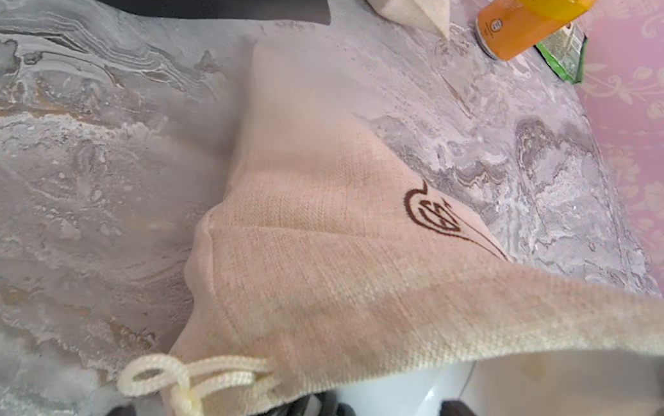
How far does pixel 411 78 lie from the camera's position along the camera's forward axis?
16.22 inches

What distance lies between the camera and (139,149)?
0.226 m

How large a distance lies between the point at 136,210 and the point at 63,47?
3.60 inches

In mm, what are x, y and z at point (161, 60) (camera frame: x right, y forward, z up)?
(-104, 249, 84)

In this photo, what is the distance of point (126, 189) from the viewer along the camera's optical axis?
216mm

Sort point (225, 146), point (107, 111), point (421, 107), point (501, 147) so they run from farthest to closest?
point (501, 147), point (421, 107), point (225, 146), point (107, 111)

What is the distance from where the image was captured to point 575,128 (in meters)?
0.624

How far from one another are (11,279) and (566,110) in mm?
659

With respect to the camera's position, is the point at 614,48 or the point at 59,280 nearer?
the point at 59,280

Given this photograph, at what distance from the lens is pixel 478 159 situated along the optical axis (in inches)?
17.45

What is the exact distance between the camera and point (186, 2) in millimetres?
228

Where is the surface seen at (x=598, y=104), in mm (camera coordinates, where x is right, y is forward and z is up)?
(414, 715, 155)

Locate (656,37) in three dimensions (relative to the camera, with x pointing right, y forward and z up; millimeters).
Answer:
(461, 655, 231)

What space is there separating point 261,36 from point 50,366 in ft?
0.762

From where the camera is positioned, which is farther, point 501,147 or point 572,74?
point 572,74

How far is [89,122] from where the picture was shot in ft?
0.698

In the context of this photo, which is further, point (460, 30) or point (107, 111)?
point (460, 30)

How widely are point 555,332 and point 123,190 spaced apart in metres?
0.197

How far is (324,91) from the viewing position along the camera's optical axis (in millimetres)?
331

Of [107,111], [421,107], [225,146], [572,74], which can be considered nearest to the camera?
[107,111]

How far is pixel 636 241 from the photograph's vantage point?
635mm

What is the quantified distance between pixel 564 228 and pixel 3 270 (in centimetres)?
52.3

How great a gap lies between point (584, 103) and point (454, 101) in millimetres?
401
